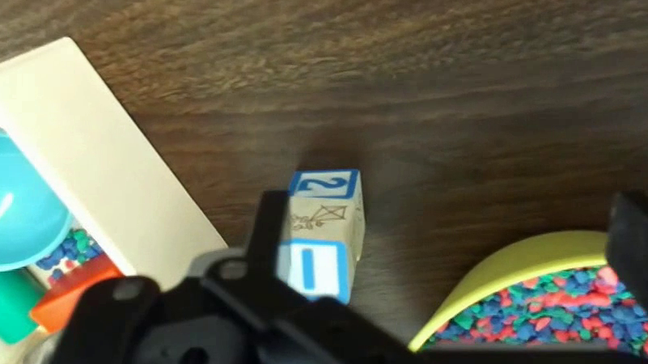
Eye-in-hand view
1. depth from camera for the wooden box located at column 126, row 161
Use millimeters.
255mm.
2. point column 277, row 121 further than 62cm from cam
No.
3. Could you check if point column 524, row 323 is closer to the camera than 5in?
No.
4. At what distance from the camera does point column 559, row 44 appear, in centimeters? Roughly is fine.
23cm.
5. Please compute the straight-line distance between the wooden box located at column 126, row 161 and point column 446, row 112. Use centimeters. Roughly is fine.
14cm.
